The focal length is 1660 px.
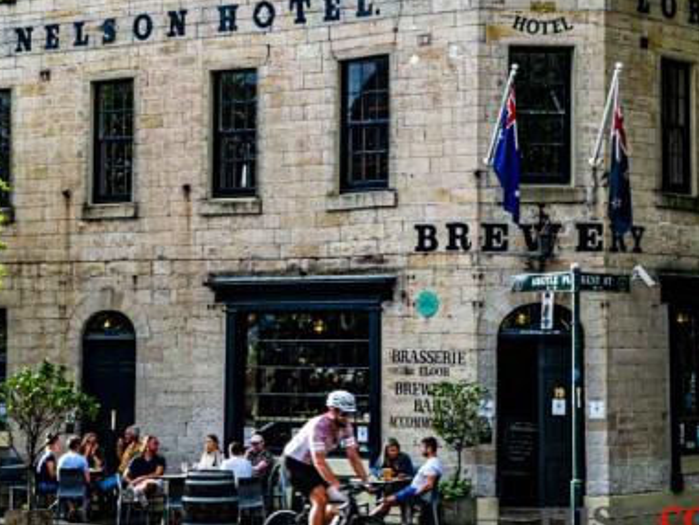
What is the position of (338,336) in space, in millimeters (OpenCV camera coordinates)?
(-175, 1183, 26419)

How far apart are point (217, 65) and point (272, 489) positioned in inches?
282

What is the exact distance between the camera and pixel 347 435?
56.3 ft

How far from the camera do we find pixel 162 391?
27.7m

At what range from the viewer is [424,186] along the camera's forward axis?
25516 mm

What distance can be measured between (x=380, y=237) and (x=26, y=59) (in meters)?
7.79

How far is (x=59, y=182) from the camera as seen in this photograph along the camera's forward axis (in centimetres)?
2893

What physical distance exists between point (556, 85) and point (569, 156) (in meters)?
1.13

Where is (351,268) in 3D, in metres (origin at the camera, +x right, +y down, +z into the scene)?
(0.03, 0.10, 26.10)

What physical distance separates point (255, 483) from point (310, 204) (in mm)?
4854

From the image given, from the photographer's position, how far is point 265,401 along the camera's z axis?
27.1m

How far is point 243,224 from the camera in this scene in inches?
1071

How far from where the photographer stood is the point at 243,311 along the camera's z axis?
89.0 ft

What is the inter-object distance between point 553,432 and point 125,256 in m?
8.05

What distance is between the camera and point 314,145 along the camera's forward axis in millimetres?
26599

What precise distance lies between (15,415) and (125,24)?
7.29 metres

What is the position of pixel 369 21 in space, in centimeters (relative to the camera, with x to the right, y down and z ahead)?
(32, -381, 2614)

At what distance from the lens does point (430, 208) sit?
83.4ft
